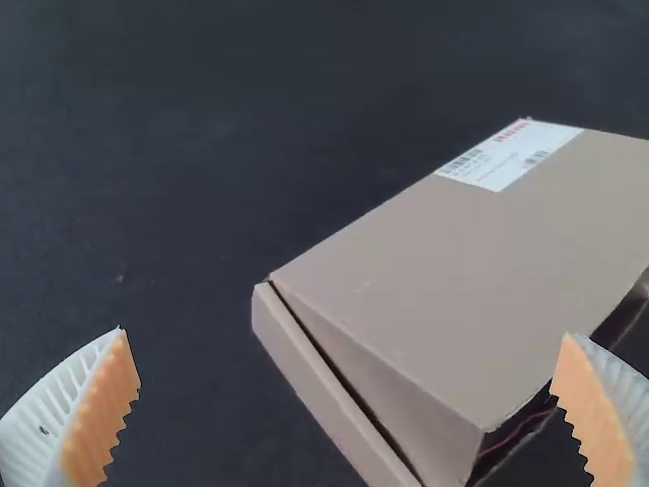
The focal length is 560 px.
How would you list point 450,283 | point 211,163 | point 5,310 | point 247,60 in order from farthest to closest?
point 247,60 > point 211,163 > point 5,310 > point 450,283

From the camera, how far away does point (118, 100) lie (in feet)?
1.152

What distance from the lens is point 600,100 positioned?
447 mm

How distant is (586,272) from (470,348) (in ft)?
0.183

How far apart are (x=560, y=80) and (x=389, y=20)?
0.523 ft

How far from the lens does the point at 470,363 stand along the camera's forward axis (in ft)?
0.557

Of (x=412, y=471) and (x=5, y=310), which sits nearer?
(x=412, y=471)

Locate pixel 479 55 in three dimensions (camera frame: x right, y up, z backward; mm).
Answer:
(108, 166, -432)

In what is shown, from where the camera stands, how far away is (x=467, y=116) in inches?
15.85

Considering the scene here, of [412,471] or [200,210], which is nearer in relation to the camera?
[412,471]

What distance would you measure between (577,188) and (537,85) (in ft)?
0.777

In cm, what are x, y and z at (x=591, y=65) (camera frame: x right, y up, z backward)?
(23.3, 18.1, -46.4)

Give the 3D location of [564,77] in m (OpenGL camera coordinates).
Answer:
(0.193, 0.158, -0.446)

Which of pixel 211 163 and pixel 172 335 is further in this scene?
pixel 211 163

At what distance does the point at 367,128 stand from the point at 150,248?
0.167m

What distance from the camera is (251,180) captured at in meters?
0.348

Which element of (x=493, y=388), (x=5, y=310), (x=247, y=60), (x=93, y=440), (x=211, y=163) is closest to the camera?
(x=93, y=440)

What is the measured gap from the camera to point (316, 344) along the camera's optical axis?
0.226 m

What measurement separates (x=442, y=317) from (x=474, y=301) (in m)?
0.013

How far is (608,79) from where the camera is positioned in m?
0.462

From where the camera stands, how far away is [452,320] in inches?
7.41

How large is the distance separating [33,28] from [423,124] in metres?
0.338

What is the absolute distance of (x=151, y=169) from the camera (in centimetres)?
33.8
